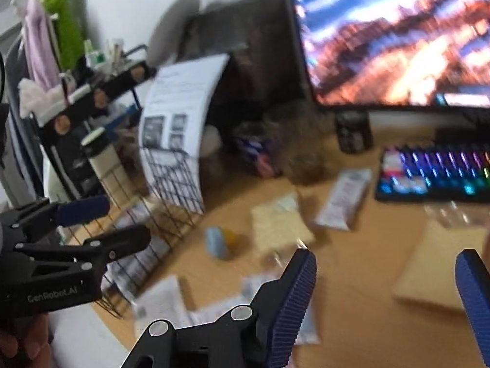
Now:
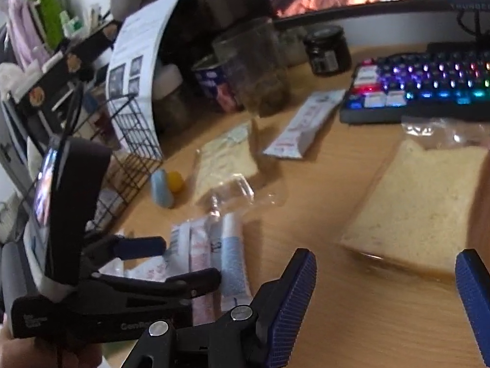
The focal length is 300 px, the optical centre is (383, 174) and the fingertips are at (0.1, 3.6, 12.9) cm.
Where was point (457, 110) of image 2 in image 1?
[465, 197]
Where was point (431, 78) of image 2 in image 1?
[444, 167]
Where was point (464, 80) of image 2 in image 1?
[469, 170]
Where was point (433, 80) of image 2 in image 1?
[446, 169]
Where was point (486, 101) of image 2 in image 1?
[486, 190]
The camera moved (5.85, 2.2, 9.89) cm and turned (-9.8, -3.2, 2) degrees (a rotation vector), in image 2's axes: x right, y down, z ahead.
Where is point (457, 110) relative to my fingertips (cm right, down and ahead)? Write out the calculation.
Match in image 1: (465, 197)
Lens distortion: too large to triangulate
Depth by eye ≈ 29.3 cm
Right of the camera ≈ 7.5 cm
Down from the camera ≈ -6.5 cm
From the fingertips = (right, down, depth) − fingertips = (7.5, -6.5, 29.3) − (0.1, 3.6, 12.9) = (7.4, -10.1, 16.4) cm
Between the fingers? no
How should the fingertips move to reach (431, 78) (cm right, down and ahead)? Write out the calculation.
Match in image 1: (444, 167)
Lens distortion: too large to triangulate
Depth by eye ≈ 32.0 cm
Right of the camera ≈ 5.3 cm
Down from the camera ≈ -10.7 cm
From the fingertips = (right, down, depth) − fingertips = (5.3, -10.7, 32.0) − (0.1, 3.6, 12.9) = (5.2, -14.3, 19.1) cm
Between the fingers? no
